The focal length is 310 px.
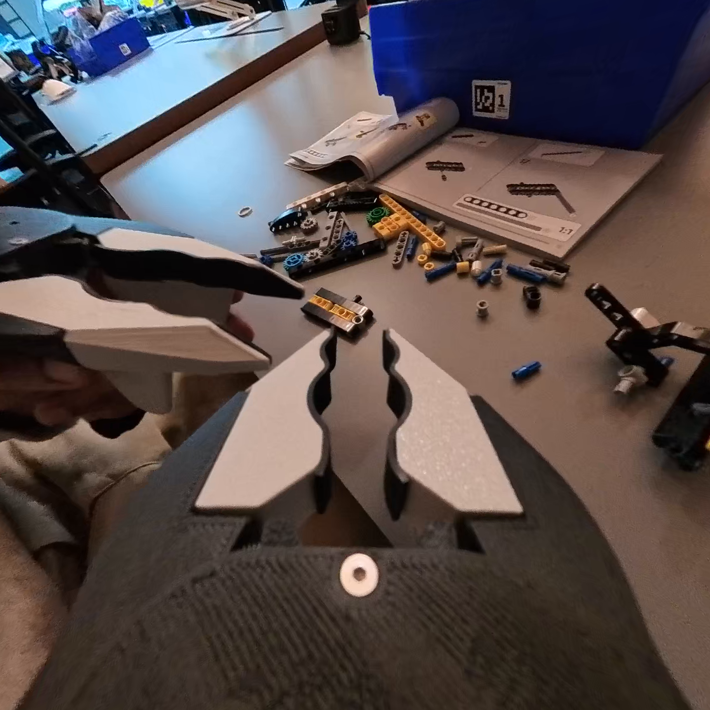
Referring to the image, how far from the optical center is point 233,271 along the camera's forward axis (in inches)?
6.11

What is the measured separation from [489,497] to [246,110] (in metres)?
0.764

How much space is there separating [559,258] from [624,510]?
0.497ft

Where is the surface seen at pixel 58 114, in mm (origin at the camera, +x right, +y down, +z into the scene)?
(-977, -792, 1064)

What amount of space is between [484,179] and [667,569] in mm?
281

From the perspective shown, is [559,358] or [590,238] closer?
[559,358]

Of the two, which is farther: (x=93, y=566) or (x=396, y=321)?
(x=396, y=321)

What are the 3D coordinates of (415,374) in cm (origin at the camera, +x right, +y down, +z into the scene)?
(2.0, 0.6, 10.2)

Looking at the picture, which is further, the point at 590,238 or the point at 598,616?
the point at 590,238

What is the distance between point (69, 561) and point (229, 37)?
1411 millimetres

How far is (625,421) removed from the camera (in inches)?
5.70

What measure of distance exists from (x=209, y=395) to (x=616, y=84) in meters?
0.365

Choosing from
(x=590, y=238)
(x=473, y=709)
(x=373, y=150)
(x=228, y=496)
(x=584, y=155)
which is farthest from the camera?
(x=373, y=150)

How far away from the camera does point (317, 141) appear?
0.430 meters

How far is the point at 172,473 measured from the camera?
71mm

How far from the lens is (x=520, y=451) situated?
0.075 m

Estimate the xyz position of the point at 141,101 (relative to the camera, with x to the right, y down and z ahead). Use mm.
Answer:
(-526, -625, 792)

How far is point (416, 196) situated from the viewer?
28.0 cm

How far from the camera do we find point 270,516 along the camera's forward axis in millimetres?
64

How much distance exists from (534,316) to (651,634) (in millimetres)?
148

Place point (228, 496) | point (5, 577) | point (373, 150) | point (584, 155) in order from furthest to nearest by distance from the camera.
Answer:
point (373, 150), point (584, 155), point (5, 577), point (228, 496)

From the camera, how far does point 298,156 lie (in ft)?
1.301

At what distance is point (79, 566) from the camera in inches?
6.22
